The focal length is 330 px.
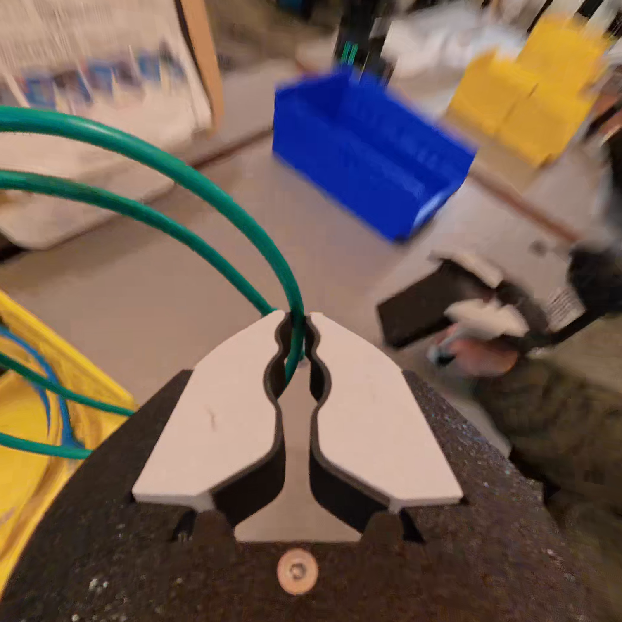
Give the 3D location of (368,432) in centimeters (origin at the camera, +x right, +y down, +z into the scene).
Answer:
(1.3, 2.8, 7.4)

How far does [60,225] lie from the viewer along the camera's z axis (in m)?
0.40

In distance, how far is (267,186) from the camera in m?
0.56

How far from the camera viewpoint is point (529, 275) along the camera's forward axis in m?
0.62

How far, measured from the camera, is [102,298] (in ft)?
1.21

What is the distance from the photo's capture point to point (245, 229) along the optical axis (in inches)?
4.57

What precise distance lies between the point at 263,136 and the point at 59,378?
546 mm

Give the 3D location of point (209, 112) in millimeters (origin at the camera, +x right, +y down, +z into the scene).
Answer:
(-124, -235, 423)

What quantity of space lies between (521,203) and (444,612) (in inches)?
34.07

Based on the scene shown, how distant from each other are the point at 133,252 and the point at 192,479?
41.9cm

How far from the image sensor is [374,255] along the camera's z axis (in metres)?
0.54

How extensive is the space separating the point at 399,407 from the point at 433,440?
0.01 m

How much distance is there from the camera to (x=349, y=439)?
0.07 meters

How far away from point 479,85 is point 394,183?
55.7 cm

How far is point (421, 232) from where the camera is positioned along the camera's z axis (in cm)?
60.8

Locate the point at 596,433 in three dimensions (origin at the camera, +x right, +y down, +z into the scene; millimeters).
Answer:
(308, 135, 359)

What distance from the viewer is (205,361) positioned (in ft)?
0.31

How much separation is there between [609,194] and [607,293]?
889 millimetres
